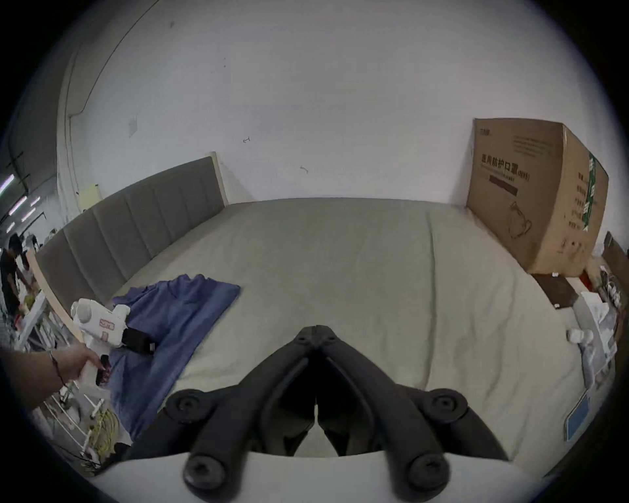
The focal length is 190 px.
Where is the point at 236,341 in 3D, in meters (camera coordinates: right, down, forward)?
(-0.151, 0.173, 0.315)

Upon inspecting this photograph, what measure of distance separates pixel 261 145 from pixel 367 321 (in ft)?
3.412

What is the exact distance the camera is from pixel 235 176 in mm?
1082

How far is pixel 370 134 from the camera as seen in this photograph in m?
0.774

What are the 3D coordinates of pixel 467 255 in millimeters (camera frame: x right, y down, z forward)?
(477, 11, 450)

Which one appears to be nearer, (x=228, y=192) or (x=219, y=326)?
(x=219, y=326)

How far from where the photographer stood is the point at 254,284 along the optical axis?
1.483ft

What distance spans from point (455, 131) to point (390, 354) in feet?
3.398

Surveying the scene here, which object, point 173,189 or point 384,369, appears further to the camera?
point 173,189

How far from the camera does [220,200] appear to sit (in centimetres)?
110.5

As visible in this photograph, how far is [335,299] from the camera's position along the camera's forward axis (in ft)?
1.270

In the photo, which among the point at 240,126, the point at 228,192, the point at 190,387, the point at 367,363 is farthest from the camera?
the point at 228,192

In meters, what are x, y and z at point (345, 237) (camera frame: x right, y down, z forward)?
(0.102, -0.047, 0.606)

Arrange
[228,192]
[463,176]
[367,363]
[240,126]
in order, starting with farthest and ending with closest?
[228,192], [240,126], [463,176], [367,363]

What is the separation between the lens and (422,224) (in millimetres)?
637

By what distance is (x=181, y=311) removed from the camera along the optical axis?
0.371 meters

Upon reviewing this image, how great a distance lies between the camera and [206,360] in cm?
27.5

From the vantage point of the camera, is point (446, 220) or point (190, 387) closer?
point (190, 387)

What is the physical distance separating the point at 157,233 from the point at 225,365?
77.3 centimetres

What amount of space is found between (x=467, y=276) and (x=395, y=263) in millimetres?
208

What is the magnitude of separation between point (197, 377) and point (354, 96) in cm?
114.9

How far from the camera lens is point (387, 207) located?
0.804 m

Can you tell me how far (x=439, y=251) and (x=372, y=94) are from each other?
2.558 ft
